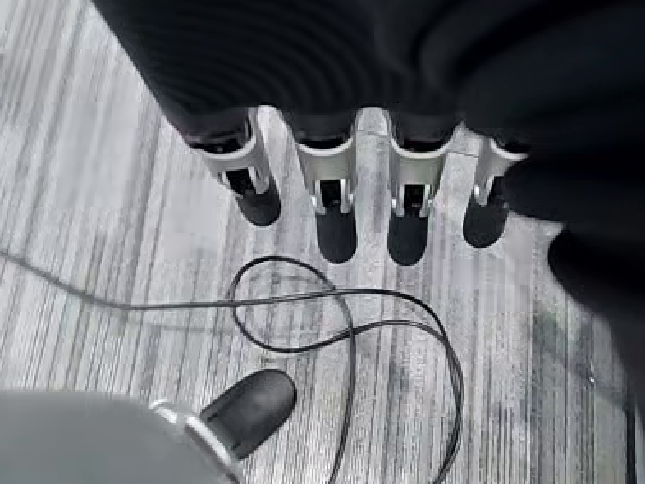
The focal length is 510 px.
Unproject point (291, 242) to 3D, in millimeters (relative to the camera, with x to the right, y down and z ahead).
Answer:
(-32, 2, 573)

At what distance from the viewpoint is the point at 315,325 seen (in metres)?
0.548

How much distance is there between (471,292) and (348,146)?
490mm

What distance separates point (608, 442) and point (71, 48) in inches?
28.99

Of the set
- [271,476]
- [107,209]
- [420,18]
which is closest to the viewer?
[420,18]

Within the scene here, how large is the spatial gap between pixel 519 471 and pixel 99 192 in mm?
535

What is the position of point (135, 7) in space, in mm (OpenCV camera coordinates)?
(-23, -29, 74)

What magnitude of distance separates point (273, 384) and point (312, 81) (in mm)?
459

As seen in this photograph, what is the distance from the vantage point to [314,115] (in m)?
0.101

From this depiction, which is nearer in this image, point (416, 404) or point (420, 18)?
point (420, 18)

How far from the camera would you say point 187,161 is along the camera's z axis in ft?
1.900

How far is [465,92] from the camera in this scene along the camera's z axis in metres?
0.070

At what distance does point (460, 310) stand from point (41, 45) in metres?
0.518

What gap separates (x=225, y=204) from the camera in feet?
1.879

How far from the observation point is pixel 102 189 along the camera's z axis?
553 millimetres

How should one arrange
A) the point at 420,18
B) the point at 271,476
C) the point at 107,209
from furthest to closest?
the point at 107,209
the point at 271,476
the point at 420,18

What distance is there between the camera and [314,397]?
1.714ft

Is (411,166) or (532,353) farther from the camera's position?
(532,353)

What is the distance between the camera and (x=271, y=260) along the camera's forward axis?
0.562 meters

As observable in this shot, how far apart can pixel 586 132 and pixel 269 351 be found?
49.7 centimetres

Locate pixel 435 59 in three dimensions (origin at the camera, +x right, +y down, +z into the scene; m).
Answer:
(0.015, -0.023, 0.069)

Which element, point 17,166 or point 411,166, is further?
point 17,166

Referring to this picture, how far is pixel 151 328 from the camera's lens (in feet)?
1.704
